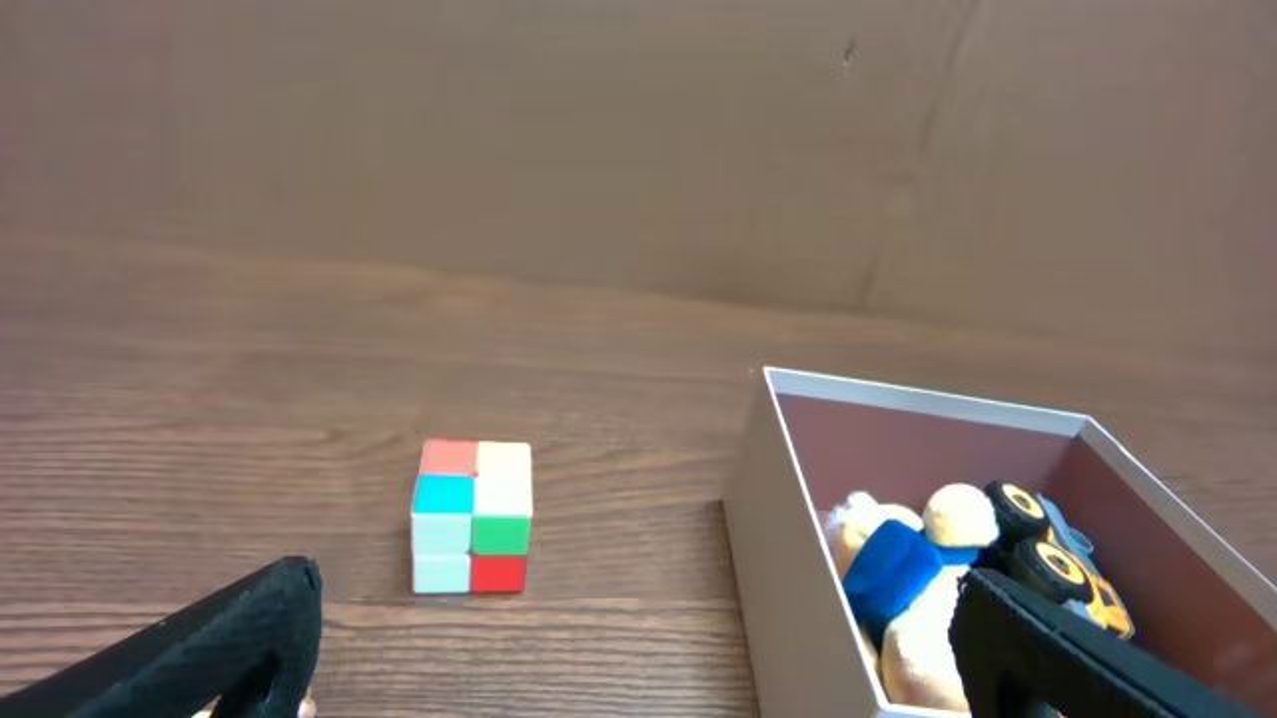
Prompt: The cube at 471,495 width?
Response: 49 mm

